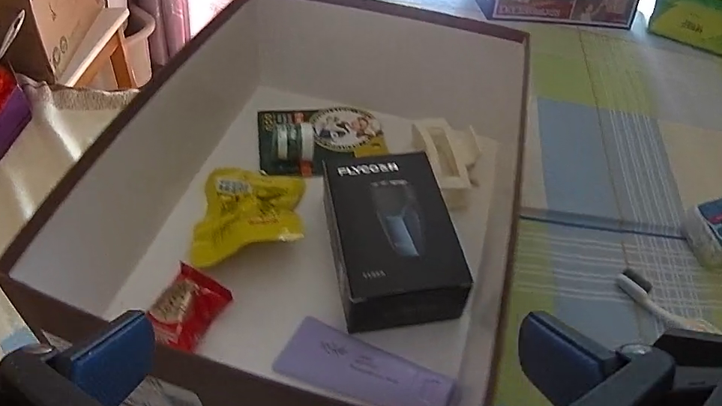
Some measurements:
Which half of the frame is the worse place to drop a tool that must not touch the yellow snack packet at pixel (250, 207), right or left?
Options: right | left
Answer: left
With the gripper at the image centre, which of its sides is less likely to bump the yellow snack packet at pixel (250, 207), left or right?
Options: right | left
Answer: right
